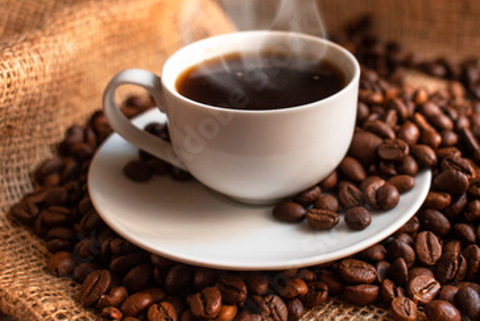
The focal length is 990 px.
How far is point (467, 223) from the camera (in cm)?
33.4
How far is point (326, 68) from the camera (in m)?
0.351
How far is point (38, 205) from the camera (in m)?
0.354
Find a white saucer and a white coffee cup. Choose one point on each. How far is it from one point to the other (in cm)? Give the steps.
White saucer: at (223, 218), depth ≈ 32.8 cm
White coffee cup: at (245, 134), depth ≈ 31.2 cm
Offset in the image plane ≈ 3.0 cm
Depth offset = 32.8 - 31.2 = 1.6 cm
Straight-line distance = √(offset in the image plane² + depth offset²) = √(3.0² + 1.6²) = 3.4 cm
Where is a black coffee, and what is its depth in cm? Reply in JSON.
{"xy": [260, 81], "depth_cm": 34.3}
